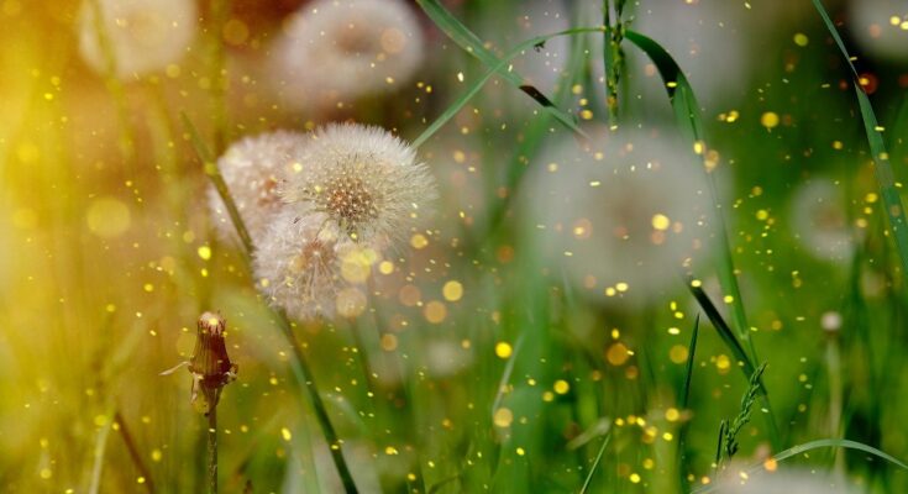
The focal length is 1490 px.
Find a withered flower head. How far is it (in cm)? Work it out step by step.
Position in the image: (209, 361)
Edge pixels: (206, 414), (213, 313)
Size in pixels = √((213 − 206)² + (414 − 313)²) = 101 px
Actual size ≈ 2.4 cm
Depth = focal length × actual size ÷ size in pixels = 1490 × 2.4 ÷ 101 = 35.4 cm
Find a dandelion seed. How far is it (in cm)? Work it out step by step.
Position in the image: (361, 183)
Edge pixels: (297, 162), (429, 203)
Size in pixels = √((429 − 297)² + (203 − 162)²) = 138 px
Actual size ≈ 3.8 cm
Depth = focal length × actual size ÷ size in pixels = 1490 × 3.8 ÷ 138 = 41.0 cm
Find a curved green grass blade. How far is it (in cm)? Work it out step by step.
Position in the image: (696, 133)
Edge pixels: (656, 42), (757, 358)
Size in pixels = √((757 − 656)² + (358 − 42)²) = 332 px
Actual size ≈ 8.7 cm
Depth = focal length × actual size ÷ size in pixels = 1490 × 8.7 ÷ 332 = 39.0 cm
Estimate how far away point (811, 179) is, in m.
0.474
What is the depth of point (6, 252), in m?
0.465
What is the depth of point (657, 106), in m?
0.459
